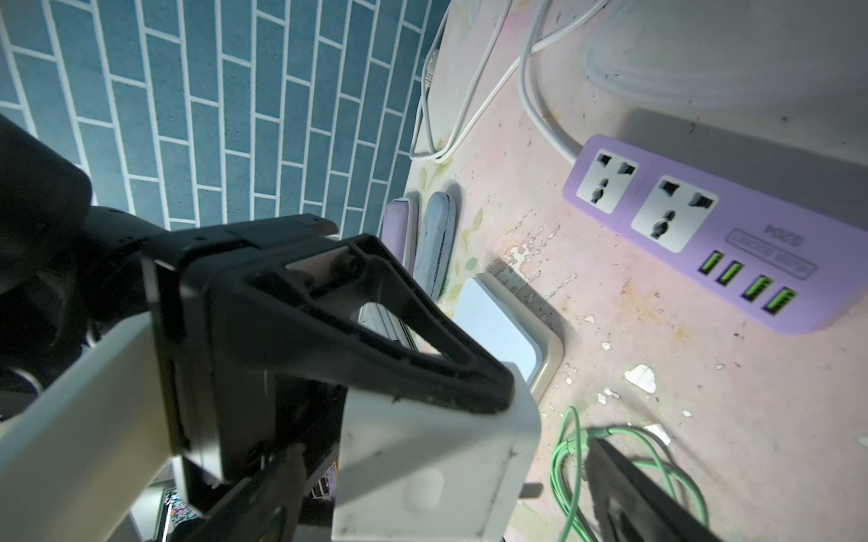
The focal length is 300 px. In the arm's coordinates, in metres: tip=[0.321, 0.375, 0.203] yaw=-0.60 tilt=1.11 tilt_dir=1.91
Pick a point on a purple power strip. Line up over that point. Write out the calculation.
Purple power strip: at (705, 234)
Spot straight below the gripper: (440, 454)
Error right in the picture: about 0.021 m
Error up in the picture: about 0.082 m
Picture right, in the arm's axes = (cos(yaw), sin(yaw)) = (cos(-0.60), sin(-0.60)) = (0.825, -0.565)
Picture up, in the arm's axes = (-sin(yaw), cos(yaw)) = (0.565, 0.825)
Move = error right * picture right + error up * picture up = 0.021 * (0.825, -0.565) + 0.082 * (0.565, 0.825) = (0.064, 0.056) m
Goal = tip + move = (0.321, 0.375) + (0.064, 0.056) = (0.385, 0.431) m
Distance to move = sqrt(0.064^2 + 0.056^2) = 0.085 m
Lined up before moving (within 0.02 m)? 0.085 >= 0.02, so no
